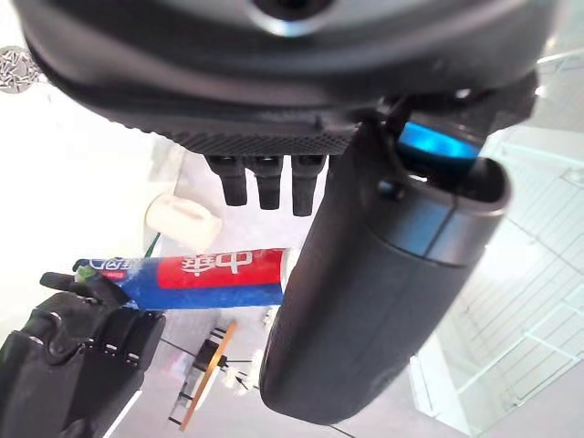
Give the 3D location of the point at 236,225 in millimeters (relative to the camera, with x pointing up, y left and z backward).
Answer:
(3, 133, -635)

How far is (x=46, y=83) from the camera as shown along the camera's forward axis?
1.234 ft

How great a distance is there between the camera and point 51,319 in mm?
164

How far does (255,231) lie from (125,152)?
292 millimetres

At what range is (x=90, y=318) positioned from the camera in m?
0.18

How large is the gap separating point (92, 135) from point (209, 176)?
20.9 cm

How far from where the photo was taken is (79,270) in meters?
0.20

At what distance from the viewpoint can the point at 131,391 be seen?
214 mm

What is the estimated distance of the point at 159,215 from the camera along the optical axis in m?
0.54

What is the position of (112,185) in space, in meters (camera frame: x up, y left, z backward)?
(0.077, 0.337, -0.512)

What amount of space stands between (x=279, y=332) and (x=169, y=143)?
0.58 meters

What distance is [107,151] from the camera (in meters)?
0.48

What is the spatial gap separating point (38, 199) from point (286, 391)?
51.5 centimetres

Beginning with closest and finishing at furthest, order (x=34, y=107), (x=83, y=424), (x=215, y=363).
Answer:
(x=83, y=424), (x=34, y=107), (x=215, y=363)

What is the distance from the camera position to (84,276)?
19.0cm

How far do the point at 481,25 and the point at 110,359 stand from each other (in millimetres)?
272

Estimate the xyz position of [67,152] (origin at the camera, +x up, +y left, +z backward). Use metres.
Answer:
(0.116, 0.353, -0.429)

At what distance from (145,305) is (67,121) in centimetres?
39.6

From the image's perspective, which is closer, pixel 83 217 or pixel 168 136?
pixel 168 136

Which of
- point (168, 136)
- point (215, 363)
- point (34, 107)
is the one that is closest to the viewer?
point (168, 136)

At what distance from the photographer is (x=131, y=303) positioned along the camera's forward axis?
0.19 m

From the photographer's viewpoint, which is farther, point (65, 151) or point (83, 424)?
point (65, 151)

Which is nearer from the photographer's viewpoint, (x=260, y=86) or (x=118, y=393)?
(x=260, y=86)
